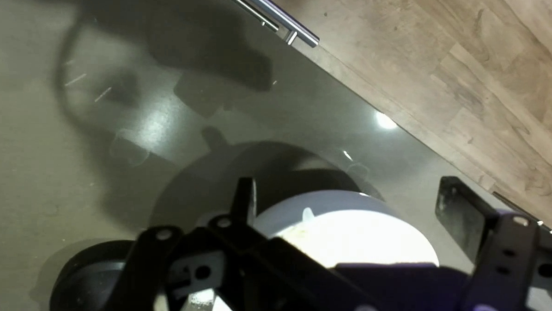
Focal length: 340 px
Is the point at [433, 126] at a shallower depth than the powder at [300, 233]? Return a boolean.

False

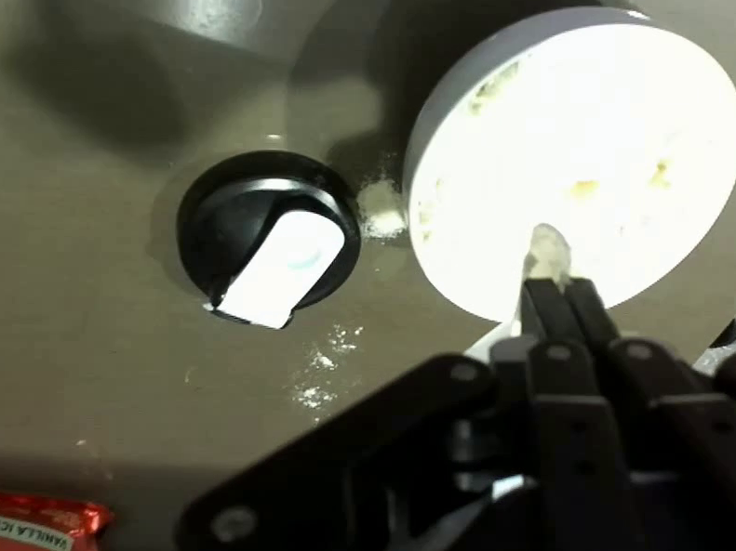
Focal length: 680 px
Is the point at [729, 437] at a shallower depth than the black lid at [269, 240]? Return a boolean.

True

